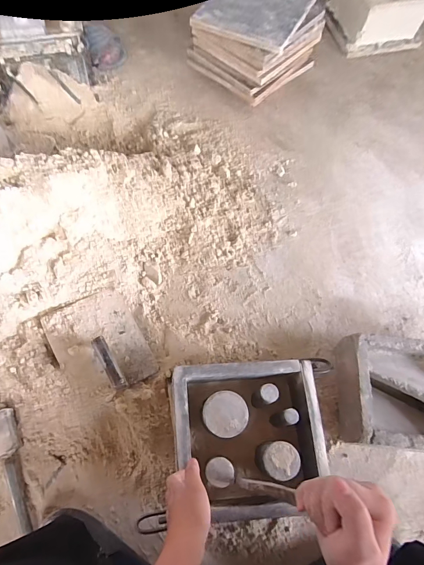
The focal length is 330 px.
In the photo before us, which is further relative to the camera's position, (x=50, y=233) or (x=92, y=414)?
(x=50, y=233)

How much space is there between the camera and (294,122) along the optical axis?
94.2 centimetres

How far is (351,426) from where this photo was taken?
1.955 feet

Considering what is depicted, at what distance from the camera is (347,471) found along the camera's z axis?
2.021ft

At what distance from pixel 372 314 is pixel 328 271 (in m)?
0.134

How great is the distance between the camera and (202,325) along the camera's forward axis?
27.73 inches

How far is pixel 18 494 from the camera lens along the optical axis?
0.512 meters

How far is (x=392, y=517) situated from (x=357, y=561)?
0.047 m

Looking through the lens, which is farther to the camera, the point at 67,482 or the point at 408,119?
the point at 408,119

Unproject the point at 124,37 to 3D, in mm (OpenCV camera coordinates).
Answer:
(-254, -682, 1056)

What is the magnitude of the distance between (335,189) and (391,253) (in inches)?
7.81

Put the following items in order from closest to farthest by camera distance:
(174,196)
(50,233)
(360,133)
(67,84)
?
(50,233) → (174,196) → (67,84) → (360,133)

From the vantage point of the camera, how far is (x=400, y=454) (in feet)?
2.109

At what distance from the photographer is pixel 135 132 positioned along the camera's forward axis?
0.923m

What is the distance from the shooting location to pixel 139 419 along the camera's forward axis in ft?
1.919

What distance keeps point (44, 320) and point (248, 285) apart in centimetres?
43.4

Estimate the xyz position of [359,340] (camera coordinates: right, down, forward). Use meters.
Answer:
(0.271, 0.113, 0.630)

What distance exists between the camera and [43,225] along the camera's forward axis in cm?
62.6

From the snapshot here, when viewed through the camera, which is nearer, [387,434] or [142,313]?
[387,434]

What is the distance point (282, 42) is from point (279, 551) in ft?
3.511

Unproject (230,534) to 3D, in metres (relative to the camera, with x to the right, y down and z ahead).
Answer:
(0.035, 0.457, 0.544)

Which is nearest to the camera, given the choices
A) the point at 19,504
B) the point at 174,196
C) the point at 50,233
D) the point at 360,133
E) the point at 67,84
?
the point at 19,504

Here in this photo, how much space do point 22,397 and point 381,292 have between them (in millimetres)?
775
